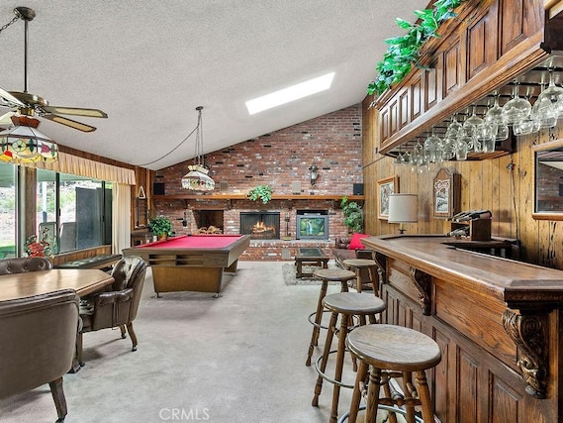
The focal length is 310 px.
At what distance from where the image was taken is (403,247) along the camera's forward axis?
1811 millimetres

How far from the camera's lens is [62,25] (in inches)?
93.4

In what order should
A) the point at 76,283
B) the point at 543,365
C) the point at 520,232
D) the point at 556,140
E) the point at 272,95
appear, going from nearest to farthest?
the point at 543,365 → the point at 556,140 → the point at 520,232 → the point at 76,283 → the point at 272,95

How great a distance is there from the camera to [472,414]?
4.56ft

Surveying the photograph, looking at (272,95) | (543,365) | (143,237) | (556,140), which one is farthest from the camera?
(143,237)

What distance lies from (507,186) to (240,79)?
3.32 m

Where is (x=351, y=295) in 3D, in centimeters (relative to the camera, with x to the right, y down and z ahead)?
(47, 56, 205)

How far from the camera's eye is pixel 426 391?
1140mm

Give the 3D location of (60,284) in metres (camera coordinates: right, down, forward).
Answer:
(-1.62, 0.54, 2.38)

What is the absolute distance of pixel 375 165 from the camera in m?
6.61

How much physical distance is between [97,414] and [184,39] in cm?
298

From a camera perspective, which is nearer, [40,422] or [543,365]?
[543,365]

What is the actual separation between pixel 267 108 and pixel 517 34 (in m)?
5.13

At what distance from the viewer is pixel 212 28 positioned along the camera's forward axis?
2880 mm

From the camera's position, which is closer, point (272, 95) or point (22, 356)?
point (22, 356)

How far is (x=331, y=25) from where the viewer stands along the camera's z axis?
3.50 metres

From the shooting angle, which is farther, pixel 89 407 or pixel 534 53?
pixel 89 407

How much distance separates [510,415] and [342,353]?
0.77m

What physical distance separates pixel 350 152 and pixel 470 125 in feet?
20.7

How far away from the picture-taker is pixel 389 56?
1.99 meters

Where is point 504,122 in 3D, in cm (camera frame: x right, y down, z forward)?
(100, -40, 137)

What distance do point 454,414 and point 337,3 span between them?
3501 mm

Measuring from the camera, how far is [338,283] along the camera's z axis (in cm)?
537
